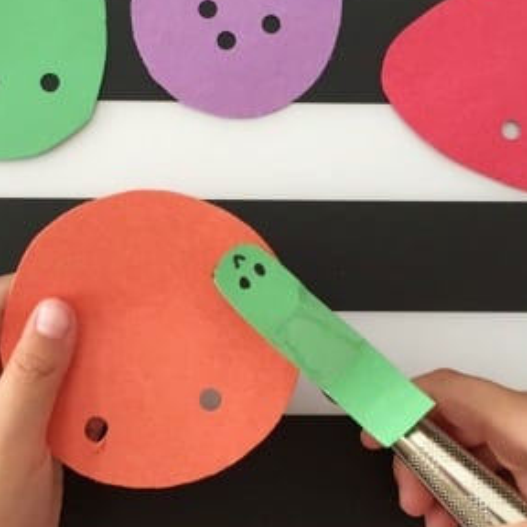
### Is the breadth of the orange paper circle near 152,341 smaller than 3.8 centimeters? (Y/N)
N

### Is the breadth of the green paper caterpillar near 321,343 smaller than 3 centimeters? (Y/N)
Y

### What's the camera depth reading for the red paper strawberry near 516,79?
The red paper strawberry near 516,79 appears at a camera distance of 49.1 centimeters.

